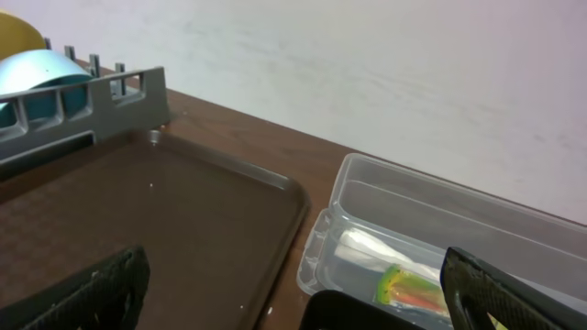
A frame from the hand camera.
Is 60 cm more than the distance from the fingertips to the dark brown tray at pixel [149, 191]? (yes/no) Yes.
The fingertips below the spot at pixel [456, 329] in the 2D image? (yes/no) No.
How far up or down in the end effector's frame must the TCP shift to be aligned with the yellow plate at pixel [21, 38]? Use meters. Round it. 0.06 m up.
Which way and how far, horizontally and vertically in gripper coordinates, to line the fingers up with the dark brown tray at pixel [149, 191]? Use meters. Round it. 0.17 m to the left, 0.11 m down.
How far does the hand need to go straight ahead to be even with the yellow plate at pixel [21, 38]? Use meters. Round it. 0.29 m.
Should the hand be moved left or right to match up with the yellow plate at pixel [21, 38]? Left.
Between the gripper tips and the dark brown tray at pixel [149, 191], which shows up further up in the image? The dark brown tray at pixel [149, 191].
